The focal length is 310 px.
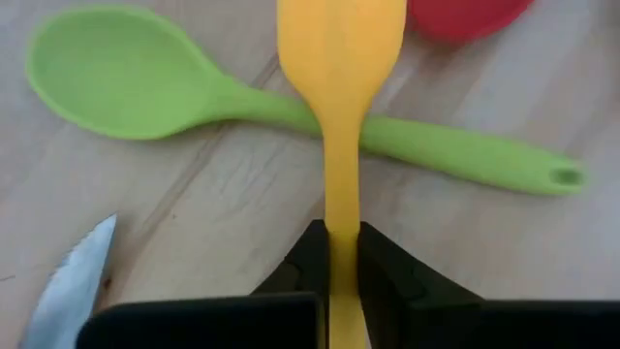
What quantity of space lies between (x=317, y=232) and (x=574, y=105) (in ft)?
0.38

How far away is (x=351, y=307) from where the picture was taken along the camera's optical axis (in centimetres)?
9.2

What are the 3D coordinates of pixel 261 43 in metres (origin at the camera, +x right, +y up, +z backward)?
(-0.020, 0.052, -0.121)

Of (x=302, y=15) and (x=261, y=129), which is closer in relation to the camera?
(x=302, y=15)

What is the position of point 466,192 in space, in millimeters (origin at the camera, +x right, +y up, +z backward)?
(60, -6, -121)

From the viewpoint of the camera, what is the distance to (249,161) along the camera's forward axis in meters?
0.12

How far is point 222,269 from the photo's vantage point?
0.12 meters

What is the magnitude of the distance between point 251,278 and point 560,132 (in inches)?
5.27

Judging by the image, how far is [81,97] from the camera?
105mm

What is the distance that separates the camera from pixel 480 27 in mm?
111

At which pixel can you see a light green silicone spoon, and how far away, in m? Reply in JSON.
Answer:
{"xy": [242, 92], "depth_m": 0.107}

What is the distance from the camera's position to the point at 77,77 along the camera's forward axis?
10.6 cm

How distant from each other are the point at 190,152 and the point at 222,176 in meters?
0.01

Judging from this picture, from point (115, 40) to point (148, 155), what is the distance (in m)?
0.04

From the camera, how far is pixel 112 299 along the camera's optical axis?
0.12 m

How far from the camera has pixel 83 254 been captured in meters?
0.11

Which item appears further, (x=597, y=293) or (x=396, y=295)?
(x=597, y=293)

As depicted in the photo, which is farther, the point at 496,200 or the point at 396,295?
the point at 496,200

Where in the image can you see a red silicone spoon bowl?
(465, 12)

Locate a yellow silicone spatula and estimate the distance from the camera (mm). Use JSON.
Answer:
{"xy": [338, 115], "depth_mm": 96}
